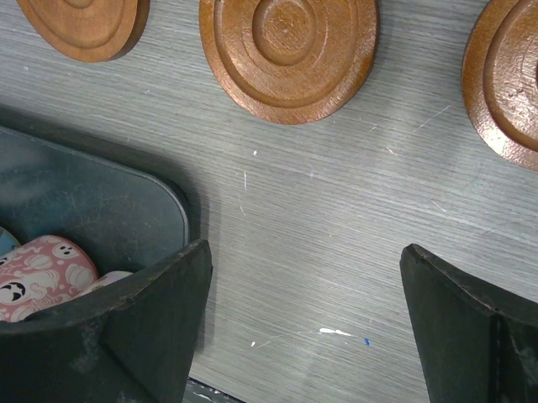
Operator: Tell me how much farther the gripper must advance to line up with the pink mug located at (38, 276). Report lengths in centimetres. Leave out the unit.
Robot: 7.7
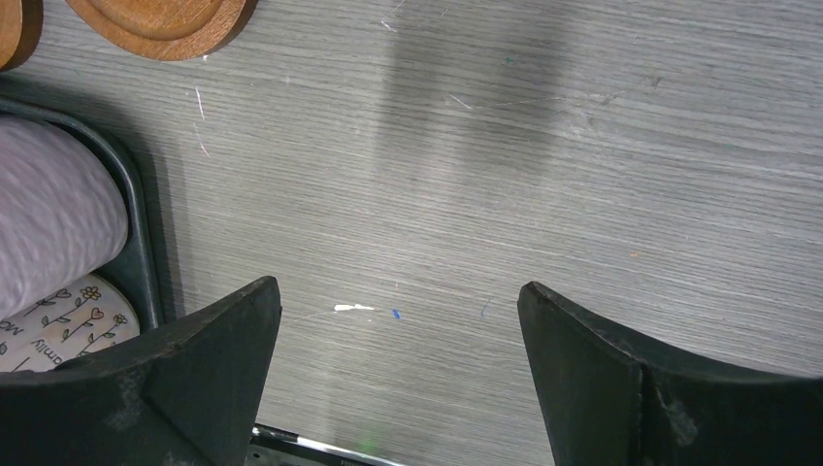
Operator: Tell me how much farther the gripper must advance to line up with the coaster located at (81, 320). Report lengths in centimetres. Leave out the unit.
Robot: 5.0
